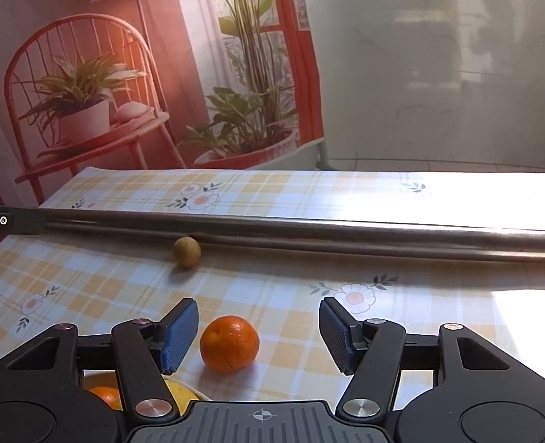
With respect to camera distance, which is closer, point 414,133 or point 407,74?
point 407,74

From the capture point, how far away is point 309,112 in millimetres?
1106

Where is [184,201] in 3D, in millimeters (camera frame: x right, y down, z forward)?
(-105, -24, 416)

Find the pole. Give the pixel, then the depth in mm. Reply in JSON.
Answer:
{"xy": [322, 234], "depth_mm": 288}

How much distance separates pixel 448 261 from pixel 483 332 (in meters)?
0.074

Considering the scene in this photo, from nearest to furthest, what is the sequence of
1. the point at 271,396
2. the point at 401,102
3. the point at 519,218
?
the point at 271,396, the point at 519,218, the point at 401,102

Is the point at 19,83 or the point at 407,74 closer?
the point at 19,83

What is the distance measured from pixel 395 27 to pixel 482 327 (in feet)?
3.822

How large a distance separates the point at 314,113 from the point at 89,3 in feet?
2.510

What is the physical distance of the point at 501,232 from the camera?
0.240 m

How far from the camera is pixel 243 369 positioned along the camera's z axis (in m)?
0.222

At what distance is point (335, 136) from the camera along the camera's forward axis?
4.478 ft

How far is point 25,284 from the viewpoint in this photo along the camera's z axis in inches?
13.12

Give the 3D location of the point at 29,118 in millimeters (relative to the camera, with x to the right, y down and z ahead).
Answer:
(-616, -263, 713)

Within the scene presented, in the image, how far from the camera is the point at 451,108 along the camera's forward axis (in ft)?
3.819

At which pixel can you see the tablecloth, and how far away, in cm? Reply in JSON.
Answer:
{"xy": [416, 317], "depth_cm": 22.9}

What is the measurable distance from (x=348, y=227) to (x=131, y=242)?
0.757 feet

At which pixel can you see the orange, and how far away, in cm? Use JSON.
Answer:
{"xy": [230, 343], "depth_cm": 20.7}

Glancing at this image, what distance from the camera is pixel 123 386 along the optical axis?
0.204ft

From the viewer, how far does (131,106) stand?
84.0 centimetres
